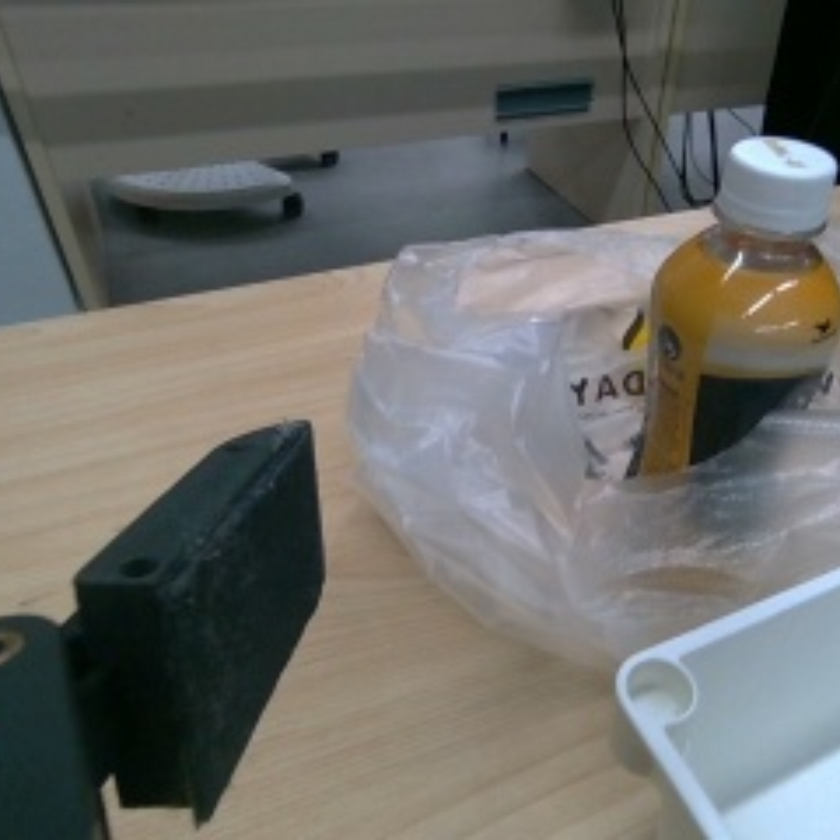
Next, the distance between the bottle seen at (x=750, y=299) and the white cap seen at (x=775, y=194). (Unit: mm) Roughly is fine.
29 millimetres.
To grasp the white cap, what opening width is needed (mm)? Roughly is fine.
28 millimetres.
